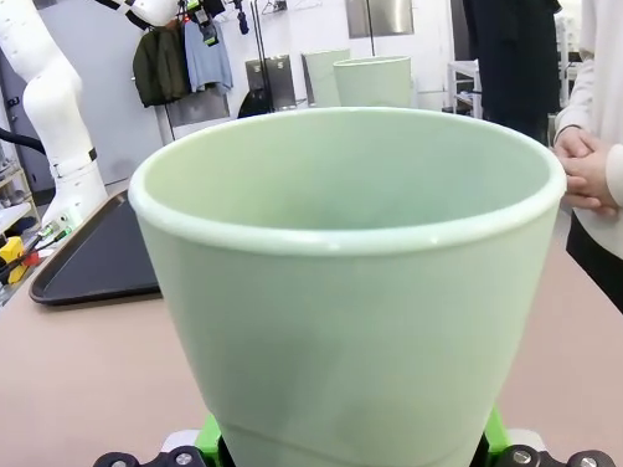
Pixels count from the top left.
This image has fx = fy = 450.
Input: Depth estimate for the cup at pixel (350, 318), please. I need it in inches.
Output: 2.2 inches
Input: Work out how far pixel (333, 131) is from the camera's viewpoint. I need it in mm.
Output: 116 millimetres
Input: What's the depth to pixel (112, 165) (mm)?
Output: 4308 millimetres
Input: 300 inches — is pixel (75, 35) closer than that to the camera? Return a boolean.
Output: True
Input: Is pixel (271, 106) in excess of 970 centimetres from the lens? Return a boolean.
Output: False
